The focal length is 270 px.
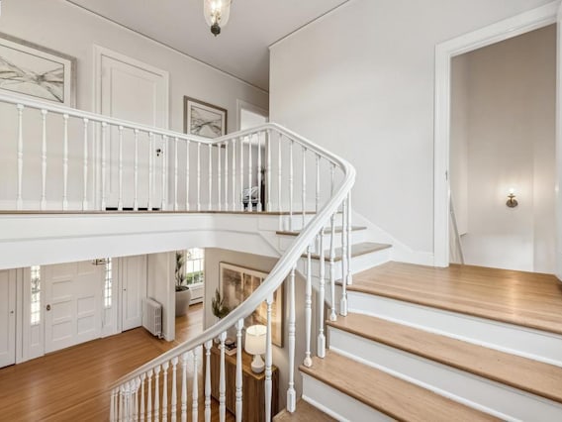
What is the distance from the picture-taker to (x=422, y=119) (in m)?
2.63

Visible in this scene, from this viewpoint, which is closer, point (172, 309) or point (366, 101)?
point (366, 101)

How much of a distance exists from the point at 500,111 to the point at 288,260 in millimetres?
4616

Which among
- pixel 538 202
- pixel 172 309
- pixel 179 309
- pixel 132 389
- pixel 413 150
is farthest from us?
pixel 179 309

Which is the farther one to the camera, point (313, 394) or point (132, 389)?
point (132, 389)

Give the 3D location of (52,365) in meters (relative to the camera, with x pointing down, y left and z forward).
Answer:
(2.31, 3.43, 3.82)

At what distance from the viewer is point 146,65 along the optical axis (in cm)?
381

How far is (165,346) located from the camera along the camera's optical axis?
4589mm

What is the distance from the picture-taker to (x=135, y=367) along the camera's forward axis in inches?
157

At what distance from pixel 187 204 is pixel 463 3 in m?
3.21

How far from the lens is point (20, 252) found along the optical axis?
1811 millimetres

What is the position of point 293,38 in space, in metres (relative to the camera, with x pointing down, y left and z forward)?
(-2.43, -0.16, 3.76)

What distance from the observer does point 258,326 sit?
3.28 m

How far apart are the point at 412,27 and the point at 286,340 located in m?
3.70

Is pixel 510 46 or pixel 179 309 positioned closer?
pixel 510 46

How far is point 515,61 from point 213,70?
4.65m

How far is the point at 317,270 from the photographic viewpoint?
6.28 ft

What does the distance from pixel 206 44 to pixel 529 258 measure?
565cm

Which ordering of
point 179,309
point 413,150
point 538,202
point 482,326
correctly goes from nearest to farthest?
point 482,326 → point 413,150 → point 538,202 → point 179,309

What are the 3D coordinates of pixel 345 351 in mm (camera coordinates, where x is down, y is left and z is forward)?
(824, -377, 1587)

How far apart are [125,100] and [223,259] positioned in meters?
2.71

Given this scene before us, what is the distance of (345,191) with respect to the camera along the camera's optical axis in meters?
1.74

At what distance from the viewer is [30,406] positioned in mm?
3123
